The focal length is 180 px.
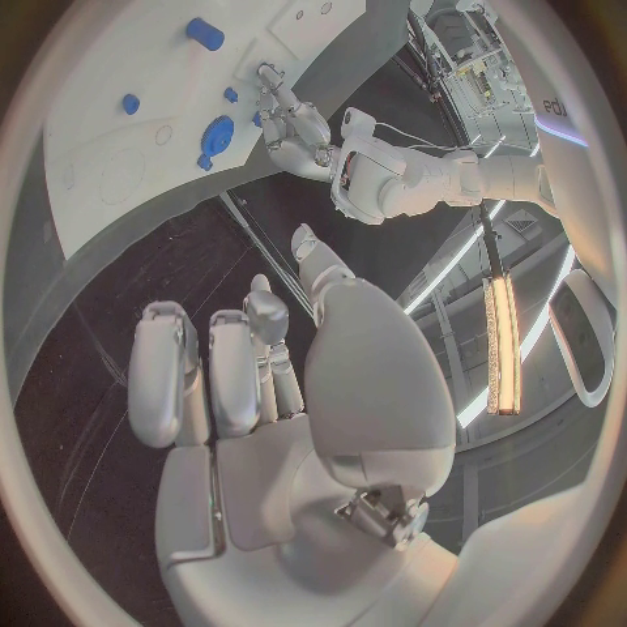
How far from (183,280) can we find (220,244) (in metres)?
0.235

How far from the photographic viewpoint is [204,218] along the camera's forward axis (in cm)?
70.6

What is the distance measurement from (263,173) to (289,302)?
0.532 metres

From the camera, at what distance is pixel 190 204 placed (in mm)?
292

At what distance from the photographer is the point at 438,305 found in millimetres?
2348

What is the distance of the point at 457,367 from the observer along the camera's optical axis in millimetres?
1816

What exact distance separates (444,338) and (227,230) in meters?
2.808

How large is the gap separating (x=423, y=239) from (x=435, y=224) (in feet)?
0.490

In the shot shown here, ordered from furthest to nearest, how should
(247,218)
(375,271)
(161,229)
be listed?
1. (375,271)
2. (247,218)
3. (161,229)

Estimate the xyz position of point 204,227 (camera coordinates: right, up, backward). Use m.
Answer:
(-0.486, 0.321, -0.713)

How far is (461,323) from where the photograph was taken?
2.199m

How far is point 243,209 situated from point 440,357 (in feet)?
9.908

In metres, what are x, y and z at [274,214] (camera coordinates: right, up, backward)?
(-0.205, 0.499, -1.045)

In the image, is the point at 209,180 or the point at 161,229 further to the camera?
the point at 161,229

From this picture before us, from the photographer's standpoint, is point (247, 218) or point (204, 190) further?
point (247, 218)

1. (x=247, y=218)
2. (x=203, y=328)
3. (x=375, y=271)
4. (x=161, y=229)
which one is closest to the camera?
(x=161, y=229)

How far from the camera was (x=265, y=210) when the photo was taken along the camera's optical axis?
1030 mm

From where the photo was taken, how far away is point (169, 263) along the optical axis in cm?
59.1

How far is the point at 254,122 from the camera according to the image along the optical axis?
255 mm

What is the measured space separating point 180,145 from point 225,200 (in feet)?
2.369

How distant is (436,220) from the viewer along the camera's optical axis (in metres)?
1.070

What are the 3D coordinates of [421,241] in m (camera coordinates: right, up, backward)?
(0.870, 0.439, -1.138)
